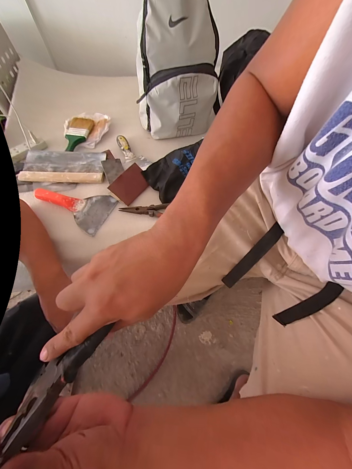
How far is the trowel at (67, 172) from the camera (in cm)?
60.0
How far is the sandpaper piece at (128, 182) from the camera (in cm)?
56.6
